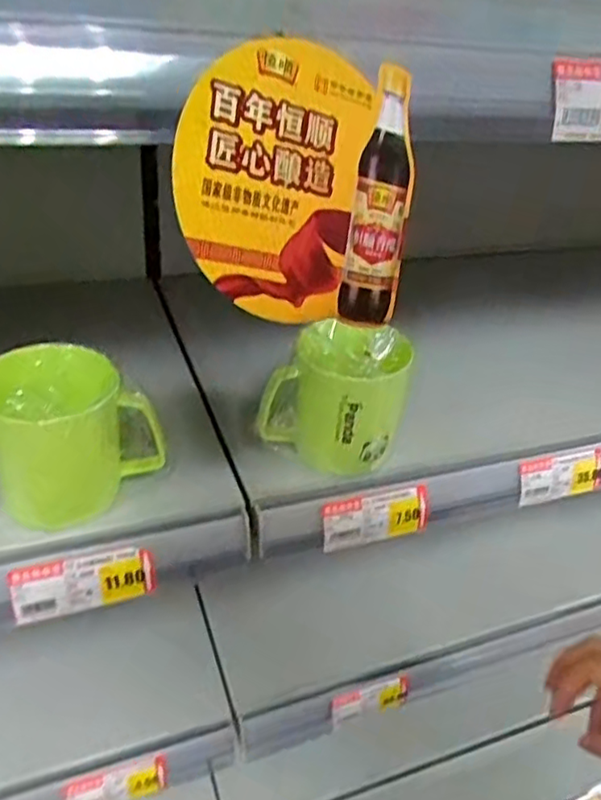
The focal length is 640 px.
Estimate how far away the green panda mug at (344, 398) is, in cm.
49.5
